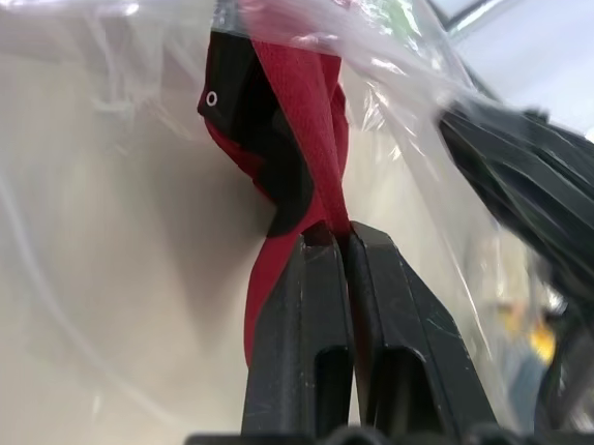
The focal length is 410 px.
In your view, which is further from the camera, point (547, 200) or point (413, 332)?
point (547, 200)

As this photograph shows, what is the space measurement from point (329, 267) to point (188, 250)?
5.14 inches

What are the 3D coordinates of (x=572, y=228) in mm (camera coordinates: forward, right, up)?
(104, 71, -1)

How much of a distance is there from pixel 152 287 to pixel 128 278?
0.035 feet

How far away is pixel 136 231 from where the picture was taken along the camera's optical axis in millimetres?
176

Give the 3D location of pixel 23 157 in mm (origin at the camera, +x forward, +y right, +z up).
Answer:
(153, -103, 24)

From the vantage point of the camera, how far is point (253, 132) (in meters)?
0.179

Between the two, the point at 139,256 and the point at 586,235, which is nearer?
the point at 586,235

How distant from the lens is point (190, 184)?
201mm

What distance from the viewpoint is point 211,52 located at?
159 millimetres

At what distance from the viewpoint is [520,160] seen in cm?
10.8

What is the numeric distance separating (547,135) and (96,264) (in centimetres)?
16.0

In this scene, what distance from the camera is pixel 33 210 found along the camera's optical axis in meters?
0.150

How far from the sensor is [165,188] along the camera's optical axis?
0.191 metres

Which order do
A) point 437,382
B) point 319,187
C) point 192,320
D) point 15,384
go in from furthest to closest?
point 192,320
point 15,384
point 319,187
point 437,382

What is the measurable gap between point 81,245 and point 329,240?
0.119 m

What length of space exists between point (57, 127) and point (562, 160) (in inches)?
7.03

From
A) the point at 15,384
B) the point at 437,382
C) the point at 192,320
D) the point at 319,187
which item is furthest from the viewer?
the point at 192,320

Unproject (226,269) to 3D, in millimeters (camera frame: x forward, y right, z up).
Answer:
(203, -35, -23)

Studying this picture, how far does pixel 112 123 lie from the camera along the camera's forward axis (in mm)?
181

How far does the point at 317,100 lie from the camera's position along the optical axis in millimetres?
85

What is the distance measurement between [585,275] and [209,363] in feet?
0.475

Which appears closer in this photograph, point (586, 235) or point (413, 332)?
point (413, 332)
